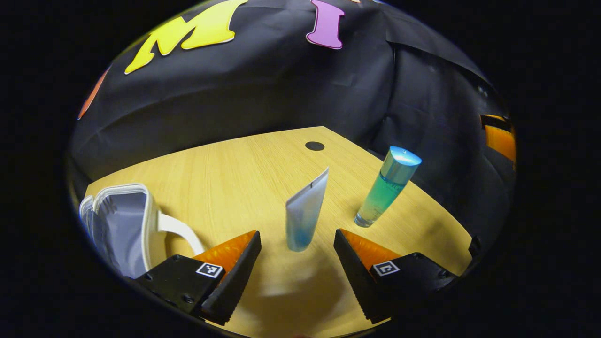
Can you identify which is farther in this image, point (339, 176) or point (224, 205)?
point (339, 176)

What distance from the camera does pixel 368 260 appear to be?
7.9cm

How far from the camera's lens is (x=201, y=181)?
237mm

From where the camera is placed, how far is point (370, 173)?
12.98 inches

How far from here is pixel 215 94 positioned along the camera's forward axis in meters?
0.255

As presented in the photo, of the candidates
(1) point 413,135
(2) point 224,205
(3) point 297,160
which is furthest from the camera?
(1) point 413,135

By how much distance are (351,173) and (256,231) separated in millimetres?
253

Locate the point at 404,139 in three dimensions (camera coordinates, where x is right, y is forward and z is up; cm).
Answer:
(47.8, 54.9, 16.4)

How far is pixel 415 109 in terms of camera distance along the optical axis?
0.433m

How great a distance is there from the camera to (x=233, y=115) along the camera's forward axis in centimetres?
31.6

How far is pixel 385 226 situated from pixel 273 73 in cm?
44.6

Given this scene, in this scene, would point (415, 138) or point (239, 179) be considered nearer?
point (239, 179)

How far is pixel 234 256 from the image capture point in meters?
0.086

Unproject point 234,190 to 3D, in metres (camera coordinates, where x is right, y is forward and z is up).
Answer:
(-0.115, 0.239, -0.039)

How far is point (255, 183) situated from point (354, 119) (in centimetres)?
44.1

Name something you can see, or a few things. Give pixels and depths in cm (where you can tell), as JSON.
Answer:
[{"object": "table", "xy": [225, 173], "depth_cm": 26.6}, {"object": "little white suitcase", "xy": [121, 225]}, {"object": "green bottle", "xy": [386, 188], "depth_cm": 15.1}]

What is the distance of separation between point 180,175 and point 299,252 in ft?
0.927

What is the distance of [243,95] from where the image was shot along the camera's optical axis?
29.3cm
